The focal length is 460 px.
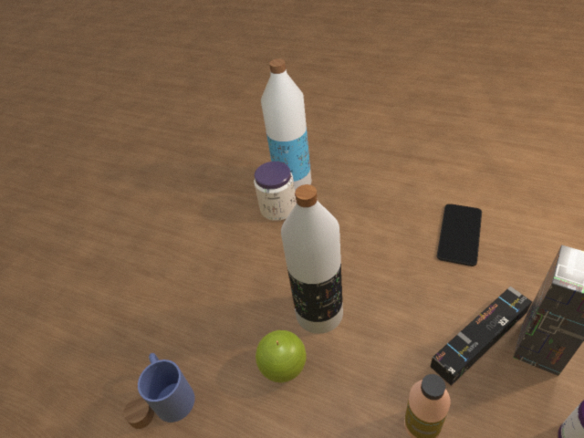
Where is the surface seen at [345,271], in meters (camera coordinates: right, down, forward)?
(0.106, 0.104, 0.920)

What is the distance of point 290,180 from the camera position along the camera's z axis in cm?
98.2

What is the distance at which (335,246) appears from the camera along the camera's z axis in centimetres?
68.3

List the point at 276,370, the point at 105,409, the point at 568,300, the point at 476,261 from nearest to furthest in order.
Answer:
the point at 568,300 < the point at 276,370 < the point at 105,409 < the point at 476,261

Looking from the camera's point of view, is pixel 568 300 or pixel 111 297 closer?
pixel 568 300

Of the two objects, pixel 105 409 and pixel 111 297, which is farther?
pixel 111 297

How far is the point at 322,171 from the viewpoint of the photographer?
113.3 centimetres

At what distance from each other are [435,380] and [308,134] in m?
0.782

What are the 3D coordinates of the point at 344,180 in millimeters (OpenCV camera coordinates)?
(125, -93, 1103)

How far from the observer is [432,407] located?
611 mm

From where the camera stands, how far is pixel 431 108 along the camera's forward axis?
1.265 metres

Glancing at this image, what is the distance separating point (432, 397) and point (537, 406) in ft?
0.762

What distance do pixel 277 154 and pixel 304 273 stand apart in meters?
0.381

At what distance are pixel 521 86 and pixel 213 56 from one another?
3.224ft

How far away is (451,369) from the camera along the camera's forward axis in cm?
72.6

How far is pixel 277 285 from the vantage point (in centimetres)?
91.5

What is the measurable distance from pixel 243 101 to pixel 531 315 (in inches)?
38.71

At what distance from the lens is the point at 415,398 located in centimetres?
62.6

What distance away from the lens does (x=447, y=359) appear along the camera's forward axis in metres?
0.737

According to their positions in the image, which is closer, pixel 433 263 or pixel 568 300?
pixel 568 300

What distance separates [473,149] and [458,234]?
29.6 centimetres

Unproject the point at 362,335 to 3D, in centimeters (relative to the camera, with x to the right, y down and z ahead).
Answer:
(12.6, 20.7, 82.1)

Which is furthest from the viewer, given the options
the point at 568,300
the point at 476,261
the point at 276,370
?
the point at 476,261
